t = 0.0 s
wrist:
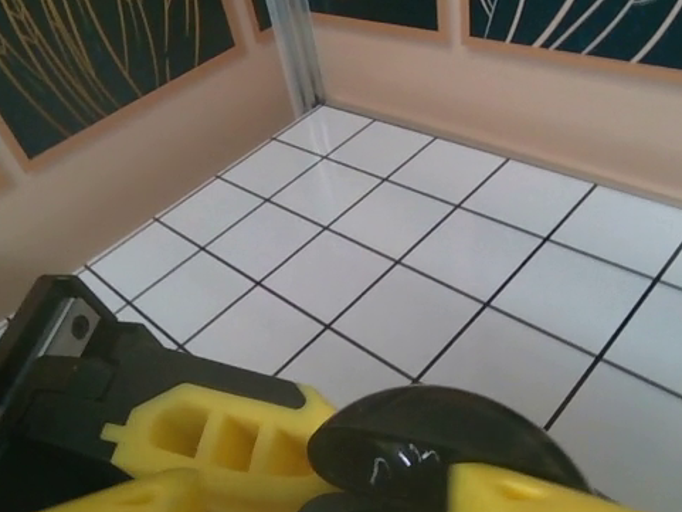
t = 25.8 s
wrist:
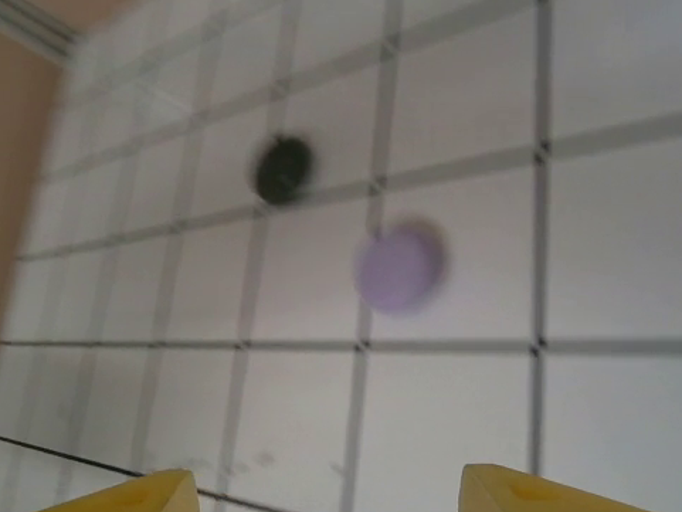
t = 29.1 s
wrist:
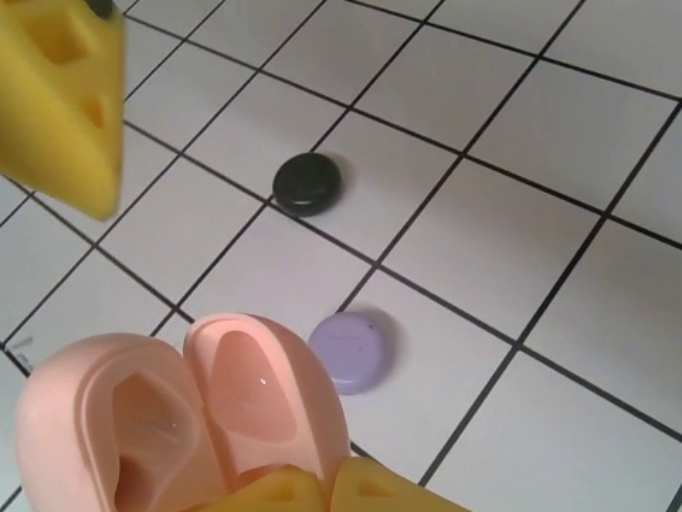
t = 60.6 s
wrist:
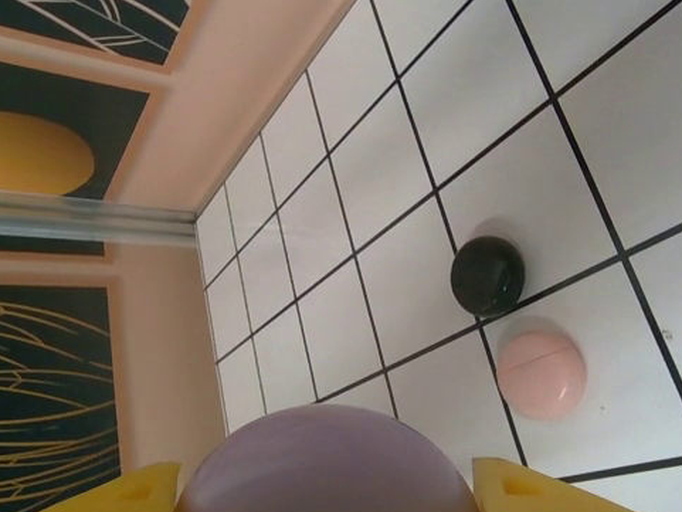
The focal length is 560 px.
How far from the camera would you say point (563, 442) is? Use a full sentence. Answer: The camera depth at point (563, 442) is 308 millimeters.
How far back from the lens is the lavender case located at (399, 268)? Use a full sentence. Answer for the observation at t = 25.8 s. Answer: The camera is separated from the lavender case located at (399, 268) by 300 millimeters.
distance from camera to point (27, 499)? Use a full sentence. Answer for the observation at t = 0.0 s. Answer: Relative to the camera, point (27, 499) sits at a depth of 103 millimeters.
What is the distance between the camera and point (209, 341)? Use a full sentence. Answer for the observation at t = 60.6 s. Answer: Along the camera's viewing axis, point (209, 341) is 712 millimeters out.
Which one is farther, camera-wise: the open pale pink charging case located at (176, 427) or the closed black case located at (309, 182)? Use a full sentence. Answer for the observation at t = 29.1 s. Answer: Given the open pale pink charging case located at (176, 427) and the closed black case located at (309, 182), the farther one from the lens is the closed black case.
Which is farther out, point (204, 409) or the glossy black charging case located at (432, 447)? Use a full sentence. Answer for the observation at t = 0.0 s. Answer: Between point (204, 409) and the glossy black charging case located at (432, 447), the object deeper in the scene is point (204, 409).
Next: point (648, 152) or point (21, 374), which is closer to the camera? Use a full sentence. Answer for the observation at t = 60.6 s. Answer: Of point (648, 152) and point (21, 374), the camera is closer to point (648, 152).
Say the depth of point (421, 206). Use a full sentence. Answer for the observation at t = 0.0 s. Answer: The camera is separated from point (421, 206) by 611 millimeters.
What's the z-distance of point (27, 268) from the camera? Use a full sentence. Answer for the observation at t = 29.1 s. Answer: The depth of point (27, 268) is 430 millimeters.
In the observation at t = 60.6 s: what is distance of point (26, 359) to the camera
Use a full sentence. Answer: The z-distance from the camera to point (26, 359) is 633 millimeters.
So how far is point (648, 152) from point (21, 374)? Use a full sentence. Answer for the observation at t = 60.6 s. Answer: The distance from point (648, 152) to point (21, 374) is 649 millimeters.
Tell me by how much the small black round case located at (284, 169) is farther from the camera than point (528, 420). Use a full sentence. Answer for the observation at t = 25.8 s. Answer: Relative to point (528, 420), the small black round case located at (284, 169) is further back by 126 millimeters.
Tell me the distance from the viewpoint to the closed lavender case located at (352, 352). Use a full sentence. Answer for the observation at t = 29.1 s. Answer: As far as I can tell, the closed lavender case located at (352, 352) is 315 millimeters from the camera.
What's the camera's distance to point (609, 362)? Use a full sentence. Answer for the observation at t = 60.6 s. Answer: The camera sees point (609, 362) at a depth of 291 millimeters.
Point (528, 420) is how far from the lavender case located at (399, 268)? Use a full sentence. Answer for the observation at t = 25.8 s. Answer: The distance from the lavender case located at (399, 268) to point (528, 420) is 98 millimeters.
